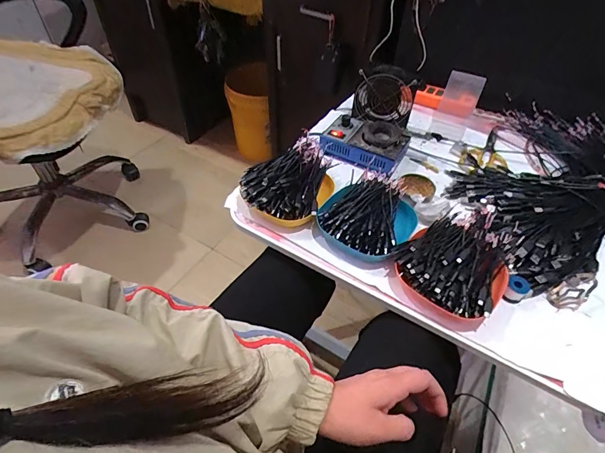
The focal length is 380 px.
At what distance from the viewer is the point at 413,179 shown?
65.9cm

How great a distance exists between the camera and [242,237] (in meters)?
1.235

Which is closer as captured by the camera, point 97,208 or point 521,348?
point 521,348

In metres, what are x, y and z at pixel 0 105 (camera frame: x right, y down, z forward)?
(-0.701, -0.281, 0.879)

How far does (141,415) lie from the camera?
20.9 cm

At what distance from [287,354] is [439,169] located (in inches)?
20.00

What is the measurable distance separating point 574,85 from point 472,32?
229 millimetres

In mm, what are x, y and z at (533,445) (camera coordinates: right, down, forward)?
(469, 445, 765)

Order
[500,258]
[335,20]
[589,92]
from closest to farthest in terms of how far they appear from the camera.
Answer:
[500,258], [589,92], [335,20]

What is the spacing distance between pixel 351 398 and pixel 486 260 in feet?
0.962

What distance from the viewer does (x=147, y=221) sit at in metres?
1.228

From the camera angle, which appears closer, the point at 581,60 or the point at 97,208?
the point at 581,60

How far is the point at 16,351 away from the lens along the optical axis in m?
0.188

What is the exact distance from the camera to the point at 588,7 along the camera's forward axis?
2.271 feet

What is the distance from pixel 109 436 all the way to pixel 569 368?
19.64 inches

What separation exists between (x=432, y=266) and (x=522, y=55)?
22.14 inches

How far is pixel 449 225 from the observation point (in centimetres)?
56.3

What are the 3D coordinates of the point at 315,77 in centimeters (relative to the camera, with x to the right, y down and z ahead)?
(4.0, -47.6, 120.3)

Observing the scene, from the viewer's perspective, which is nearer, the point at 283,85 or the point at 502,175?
the point at 502,175

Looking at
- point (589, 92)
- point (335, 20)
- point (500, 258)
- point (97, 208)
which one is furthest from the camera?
point (97, 208)

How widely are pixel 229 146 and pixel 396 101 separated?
907 mm

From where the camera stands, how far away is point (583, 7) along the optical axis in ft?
2.284

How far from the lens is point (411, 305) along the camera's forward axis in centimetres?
51.3
